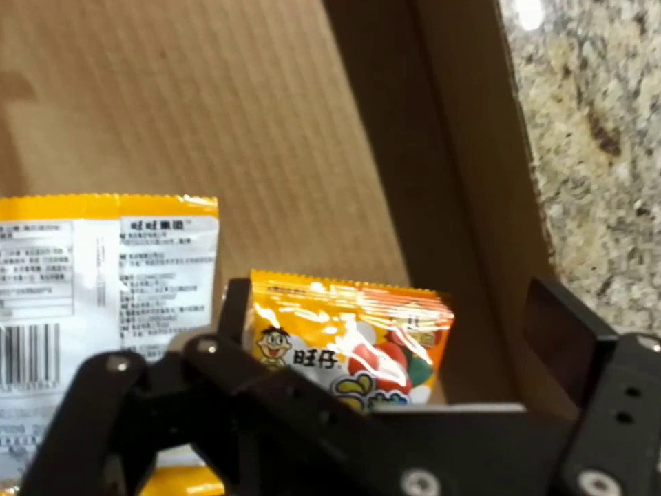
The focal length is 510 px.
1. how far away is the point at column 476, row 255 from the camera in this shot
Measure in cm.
approx. 23.7 cm
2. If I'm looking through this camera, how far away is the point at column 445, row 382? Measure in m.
approx. 0.243 m
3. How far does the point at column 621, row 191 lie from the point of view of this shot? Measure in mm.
approx. 265 mm
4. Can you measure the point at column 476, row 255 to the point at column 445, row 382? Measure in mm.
approx. 62 mm
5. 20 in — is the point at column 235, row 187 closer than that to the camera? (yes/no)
yes
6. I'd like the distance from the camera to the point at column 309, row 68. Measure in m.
approx. 0.194 m
